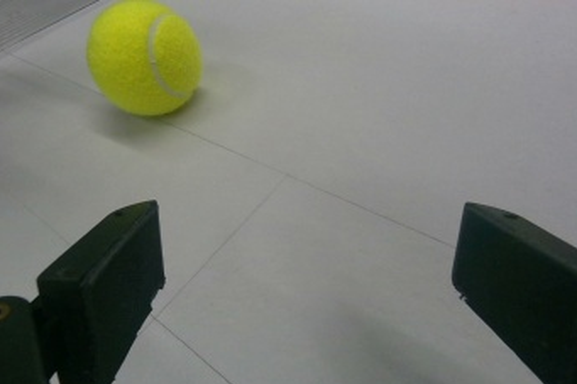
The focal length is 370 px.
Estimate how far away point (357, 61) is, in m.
0.251
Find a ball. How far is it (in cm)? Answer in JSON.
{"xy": [144, 58], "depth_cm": 19.9}
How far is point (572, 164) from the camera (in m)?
0.170
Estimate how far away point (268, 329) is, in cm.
14.1
